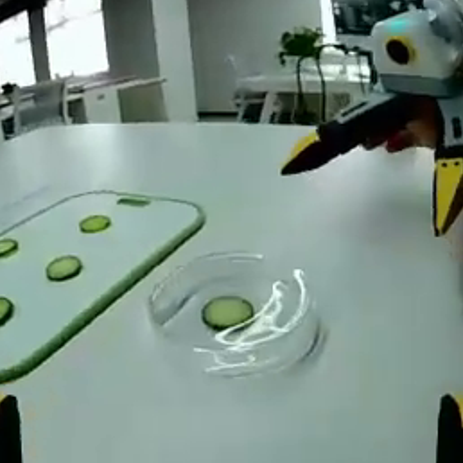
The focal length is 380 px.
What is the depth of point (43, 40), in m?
5.279
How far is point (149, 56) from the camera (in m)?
4.164
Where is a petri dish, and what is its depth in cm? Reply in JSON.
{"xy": [277, 338], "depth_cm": 22.2}
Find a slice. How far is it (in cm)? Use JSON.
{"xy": [228, 311], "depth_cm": 23.8}
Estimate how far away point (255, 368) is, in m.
0.200
